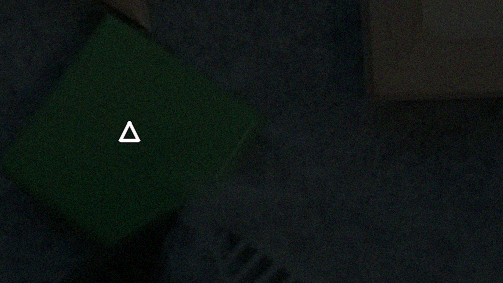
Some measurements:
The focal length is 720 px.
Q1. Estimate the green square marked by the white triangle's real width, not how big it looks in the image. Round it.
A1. Roughly 0.03m

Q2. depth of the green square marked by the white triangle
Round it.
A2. Roughly 0.13m

